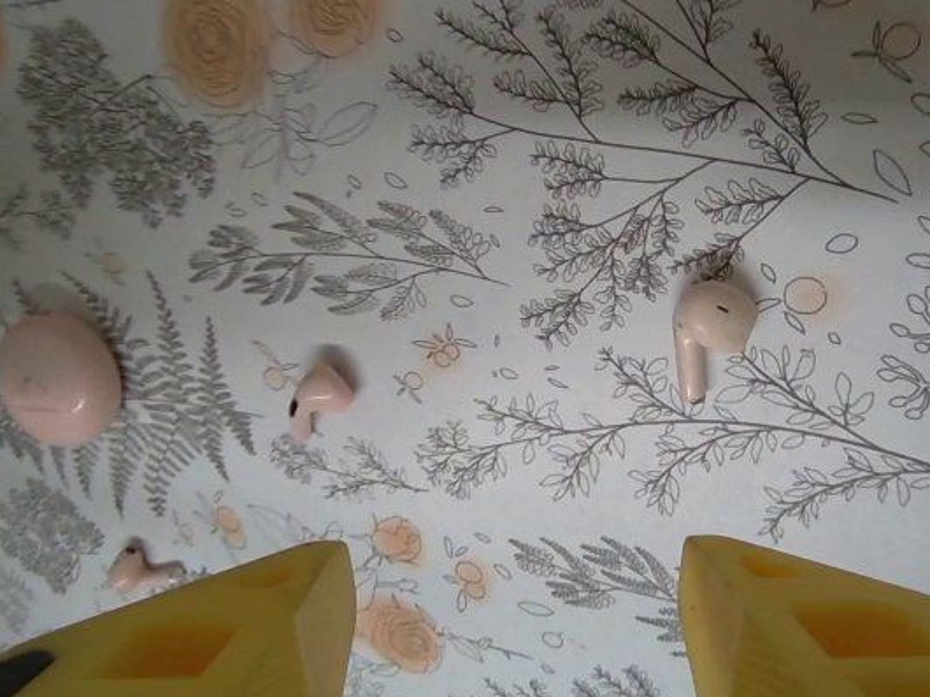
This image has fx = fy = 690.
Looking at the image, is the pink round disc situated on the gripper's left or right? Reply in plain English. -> The pink round disc? left.
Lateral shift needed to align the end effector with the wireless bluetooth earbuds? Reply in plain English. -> From here, 1.7 in to the right.
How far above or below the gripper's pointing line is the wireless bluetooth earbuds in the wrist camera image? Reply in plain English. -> A correction of 0.1 in up.
